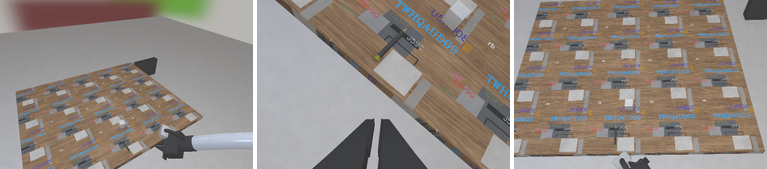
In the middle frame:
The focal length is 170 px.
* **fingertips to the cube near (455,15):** 271 millimeters
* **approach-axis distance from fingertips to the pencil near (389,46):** 191 millimeters
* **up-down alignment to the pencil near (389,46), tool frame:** up 1 millimeter
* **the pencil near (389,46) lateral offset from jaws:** right 3 millimeters
